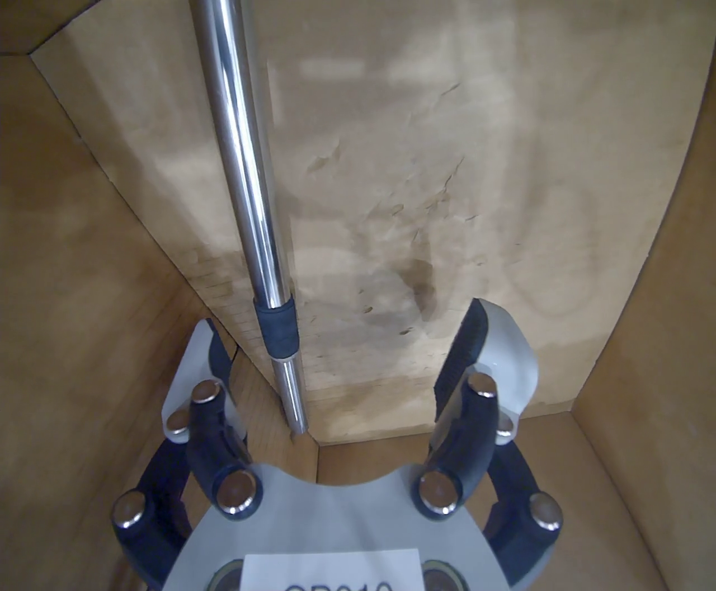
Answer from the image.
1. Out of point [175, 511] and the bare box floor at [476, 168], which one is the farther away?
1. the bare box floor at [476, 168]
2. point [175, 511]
1
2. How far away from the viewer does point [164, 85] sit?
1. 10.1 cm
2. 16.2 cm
1
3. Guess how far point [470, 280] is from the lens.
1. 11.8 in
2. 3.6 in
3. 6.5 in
3
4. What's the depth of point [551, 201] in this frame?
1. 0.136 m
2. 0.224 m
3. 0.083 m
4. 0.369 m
1
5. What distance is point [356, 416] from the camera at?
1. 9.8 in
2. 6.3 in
1
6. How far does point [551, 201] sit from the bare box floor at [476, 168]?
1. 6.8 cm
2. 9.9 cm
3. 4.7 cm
3
